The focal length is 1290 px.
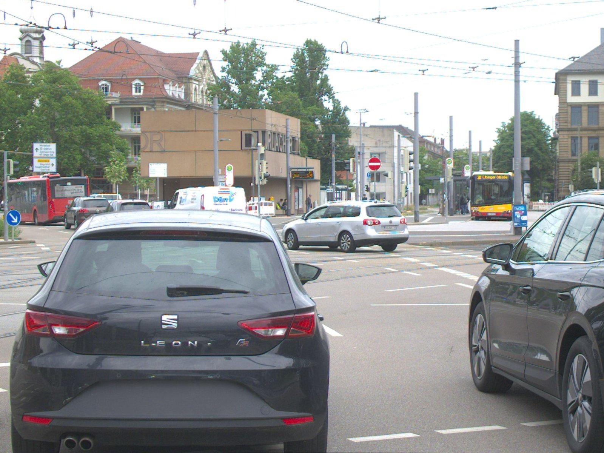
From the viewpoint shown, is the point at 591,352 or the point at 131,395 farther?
the point at 591,352

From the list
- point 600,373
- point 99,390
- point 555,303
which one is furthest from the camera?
point 555,303

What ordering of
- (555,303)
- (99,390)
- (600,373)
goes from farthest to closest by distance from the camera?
(555,303) > (600,373) > (99,390)

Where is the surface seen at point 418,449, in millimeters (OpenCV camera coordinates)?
(723, 1372, 8002)

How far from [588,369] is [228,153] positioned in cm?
6624

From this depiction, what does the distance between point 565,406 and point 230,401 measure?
277 centimetres

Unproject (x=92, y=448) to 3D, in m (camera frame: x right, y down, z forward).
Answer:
(-1.01, 1.07, 6.26)

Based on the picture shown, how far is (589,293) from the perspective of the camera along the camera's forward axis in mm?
7668

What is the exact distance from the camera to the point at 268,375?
6.32 metres

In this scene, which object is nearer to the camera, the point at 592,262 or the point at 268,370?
the point at 268,370

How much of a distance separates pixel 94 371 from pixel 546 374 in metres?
3.49

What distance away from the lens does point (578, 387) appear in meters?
7.85

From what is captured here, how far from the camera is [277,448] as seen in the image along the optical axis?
20.9ft

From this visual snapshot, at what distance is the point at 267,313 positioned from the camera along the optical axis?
6.39 meters

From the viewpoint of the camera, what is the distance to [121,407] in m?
6.25

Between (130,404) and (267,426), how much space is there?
67cm

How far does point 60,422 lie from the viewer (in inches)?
247

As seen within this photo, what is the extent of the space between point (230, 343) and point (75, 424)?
2.89ft

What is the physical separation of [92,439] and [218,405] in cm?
62

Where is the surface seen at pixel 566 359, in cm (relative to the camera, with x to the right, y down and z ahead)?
(168, 84, 818)

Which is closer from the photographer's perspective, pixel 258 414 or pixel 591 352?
pixel 258 414

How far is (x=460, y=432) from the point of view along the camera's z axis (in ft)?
28.4

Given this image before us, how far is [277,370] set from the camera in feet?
20.8
